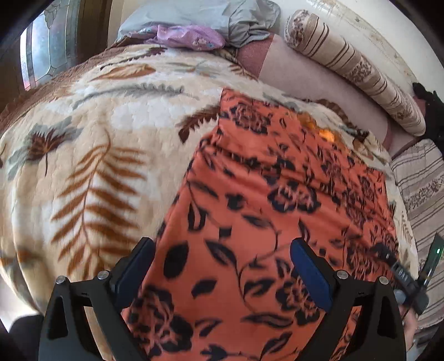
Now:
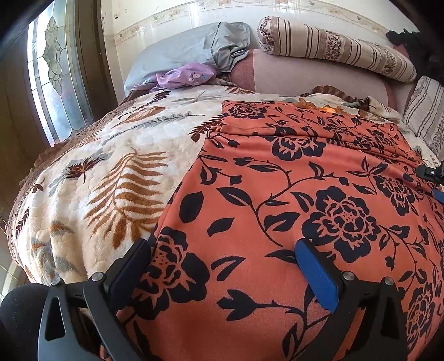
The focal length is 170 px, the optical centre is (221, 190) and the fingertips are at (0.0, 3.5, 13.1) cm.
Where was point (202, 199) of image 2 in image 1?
[188, 252]
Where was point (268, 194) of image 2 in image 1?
[253, 256]
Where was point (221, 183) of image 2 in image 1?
[209, 234]
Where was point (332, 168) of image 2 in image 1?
[317, 233]
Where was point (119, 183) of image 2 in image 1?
[88, 200]
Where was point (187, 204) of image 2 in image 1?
[171, 259]
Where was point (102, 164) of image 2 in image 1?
[68, 148]
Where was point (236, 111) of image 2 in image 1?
[239, 114]
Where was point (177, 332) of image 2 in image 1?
out of view
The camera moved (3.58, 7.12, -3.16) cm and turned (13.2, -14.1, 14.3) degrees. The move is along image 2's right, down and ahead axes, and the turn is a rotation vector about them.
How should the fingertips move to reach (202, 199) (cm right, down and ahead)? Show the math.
Same point in image 1: (188, 252)
Lens distortion: small
Without the rotation = (188, 252) rotated by (-13.2, 14.1, -14.3) degrees = (252, 302)
Parallax in y = 302 − 199 = 103 px
Pixels from centre = 302 − 190 = 112 px
Depth = (focal length × move down − pixels from centre × move ahead) / parallax = (170 × 7.12 − 112 × (-3.16)) / 103 = (1210.4 − (-353.92)) / 103 = 1564.32 / 103 = 15.2 cm
Right of the camera = (x − centre x) × depth / focal length = (202 − 221) × 15.2 / 170 = -1.7 cm
Down from the camera = (y − centre y) × depth / focal length = (199 − 190) × 15.2 / 170 = 0.8 cm
From the fingertips = (right, down, depth) − fingertips = (-1.7, 0.8, 15.2) − (0.0, 3.5, 13.1) = (-1.7, -2.7, 2.1) cm
Between the fingers? no
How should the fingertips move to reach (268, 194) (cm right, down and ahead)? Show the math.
Same point in image 1: (253, 256)
Lens distortion: small
Without the rotation = (253, 256) rotated by (-13.2, 14.1, -14.3) degrees = (332, 297)
Parallax in y = 297 − 194 = 103 px
Pixels from centre = 297 − 190 = 107 px
Depth = (focal length × move down − pixels from centre × move ahead) / parallax = (170 × 7.12 − 107 × (-3.16)) / 103 = (1210.4 − (-338.12)) / 103 = 1548.52 / 103 = 15.0 cm
Right of the camera = (x − centre x) × depth / focal length = (268 − 221) × 15.0 / 170 = 4.1 cm
Down from the camera = (y − centre y) × depth / focal length = (194 − 190) × 15.0 / 170 = 0.4 cm
From the fingertips = (right, down, depth) − fingertips = (4.1, 0.4, 15.0) − (0.0, 3.5, 13.1) = (4.1, -3.1, 1.9) cm
Between the fingers? no
